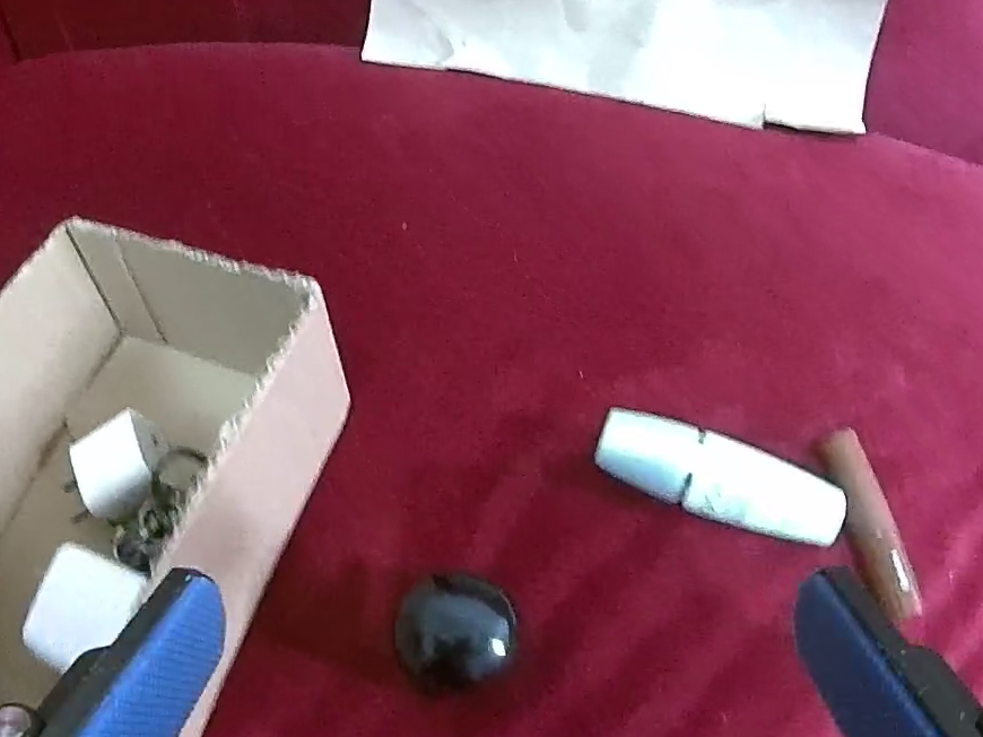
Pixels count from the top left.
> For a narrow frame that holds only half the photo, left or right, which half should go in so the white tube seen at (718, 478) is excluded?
Left
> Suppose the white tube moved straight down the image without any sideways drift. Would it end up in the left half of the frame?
No
